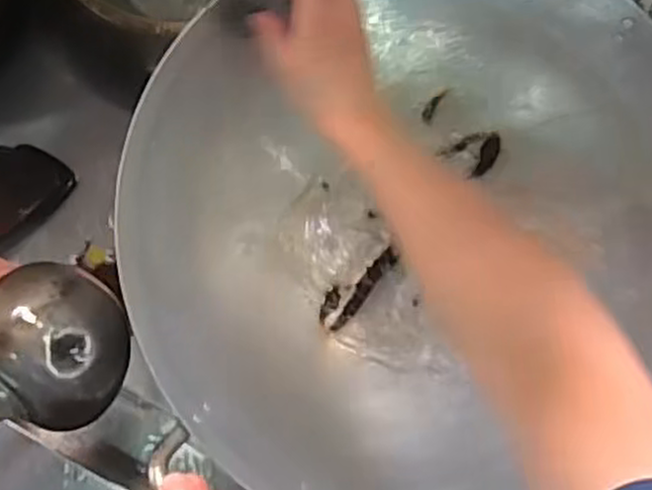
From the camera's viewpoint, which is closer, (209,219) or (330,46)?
(330,46)

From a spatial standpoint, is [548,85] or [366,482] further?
[548,85]

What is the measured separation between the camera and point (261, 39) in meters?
0.611

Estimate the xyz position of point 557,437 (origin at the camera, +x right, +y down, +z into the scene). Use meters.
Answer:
(0.105, 0.086, 0.350)

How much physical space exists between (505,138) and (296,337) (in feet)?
0.920

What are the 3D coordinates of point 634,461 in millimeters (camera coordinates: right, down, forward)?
(127, 88, 318)

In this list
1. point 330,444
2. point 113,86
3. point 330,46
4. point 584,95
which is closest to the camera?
point 330,46

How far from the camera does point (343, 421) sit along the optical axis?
62.5 centimetres

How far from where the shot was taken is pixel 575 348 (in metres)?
0.363

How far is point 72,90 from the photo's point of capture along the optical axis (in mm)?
794

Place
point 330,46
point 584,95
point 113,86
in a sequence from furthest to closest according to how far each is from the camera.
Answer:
point 113,86 > point 584,95 > point 330,46

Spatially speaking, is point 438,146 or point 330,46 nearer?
point 330,46

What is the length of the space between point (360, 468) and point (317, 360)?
10.1 centimetres

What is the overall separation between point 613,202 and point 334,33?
0.312m

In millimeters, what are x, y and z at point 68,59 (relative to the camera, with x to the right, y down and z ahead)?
(-284, -204, 786)

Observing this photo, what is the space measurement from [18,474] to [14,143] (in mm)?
334

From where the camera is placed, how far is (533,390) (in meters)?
0.370

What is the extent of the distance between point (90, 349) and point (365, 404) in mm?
229

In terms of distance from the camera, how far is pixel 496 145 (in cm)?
72.3

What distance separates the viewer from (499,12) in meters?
0.676

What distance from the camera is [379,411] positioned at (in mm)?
635

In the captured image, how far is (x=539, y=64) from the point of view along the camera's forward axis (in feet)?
2.237

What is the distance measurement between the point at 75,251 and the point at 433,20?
430 millimetres
